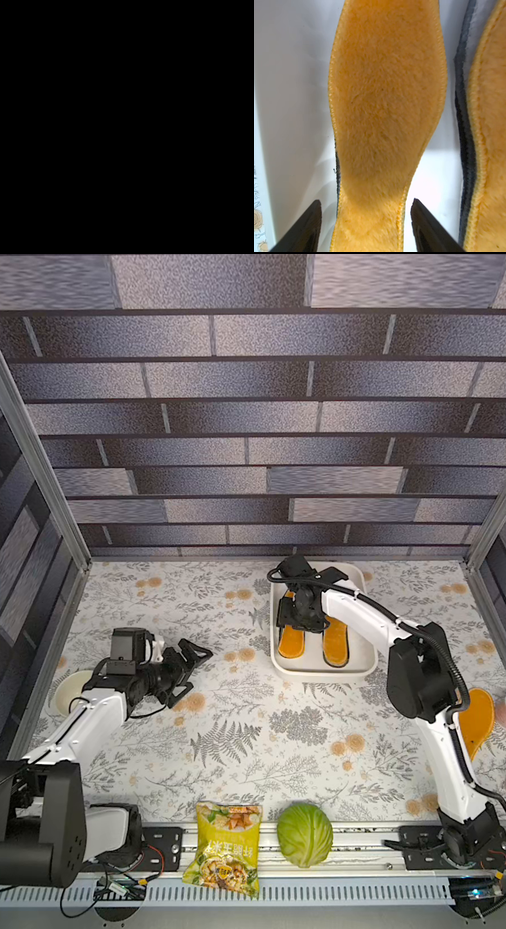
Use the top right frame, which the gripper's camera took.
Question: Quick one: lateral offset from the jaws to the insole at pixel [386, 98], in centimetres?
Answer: Right by 1.3 cm.

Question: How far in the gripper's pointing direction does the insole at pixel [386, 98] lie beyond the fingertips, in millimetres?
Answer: 28 mm.

